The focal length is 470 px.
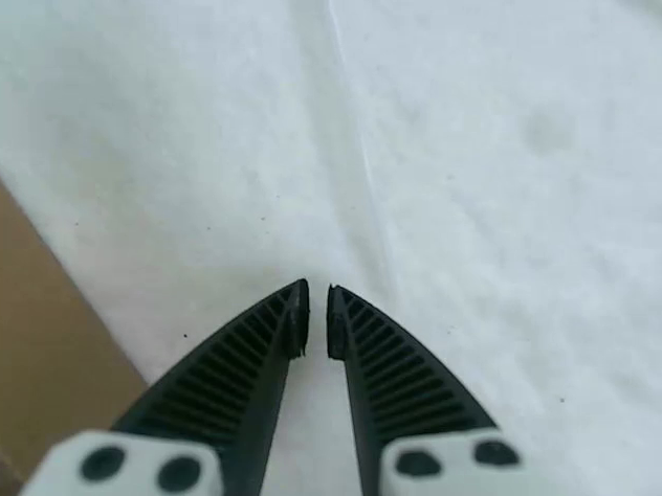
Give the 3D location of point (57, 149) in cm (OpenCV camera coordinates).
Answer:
(-8.3, -3.0, 14.3)

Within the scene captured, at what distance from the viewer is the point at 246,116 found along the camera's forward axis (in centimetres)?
13.3

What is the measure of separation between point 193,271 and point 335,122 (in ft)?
0.203

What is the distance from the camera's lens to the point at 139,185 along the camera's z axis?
0.465 feet

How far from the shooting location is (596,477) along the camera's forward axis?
0.457 feet

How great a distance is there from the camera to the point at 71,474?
2.76 inches

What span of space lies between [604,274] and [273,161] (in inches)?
3.71

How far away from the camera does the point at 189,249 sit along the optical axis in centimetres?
14.4

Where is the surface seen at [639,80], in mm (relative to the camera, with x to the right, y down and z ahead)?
(75, -41, 116)

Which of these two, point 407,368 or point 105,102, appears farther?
point 105,102

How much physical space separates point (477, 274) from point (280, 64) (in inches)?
3.11

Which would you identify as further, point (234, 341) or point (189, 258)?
point (189, 258)

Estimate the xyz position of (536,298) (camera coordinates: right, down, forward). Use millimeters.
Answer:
(56, 14, 131)

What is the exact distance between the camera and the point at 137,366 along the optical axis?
6.06 inches

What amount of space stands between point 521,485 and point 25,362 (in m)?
0.115

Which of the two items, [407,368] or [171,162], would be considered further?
[171,162]

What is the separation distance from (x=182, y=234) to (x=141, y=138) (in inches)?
1.19

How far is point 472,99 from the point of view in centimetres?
12.3

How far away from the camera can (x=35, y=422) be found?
4.38 inches

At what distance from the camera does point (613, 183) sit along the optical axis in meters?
0.122

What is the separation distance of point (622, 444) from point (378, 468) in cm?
9.5
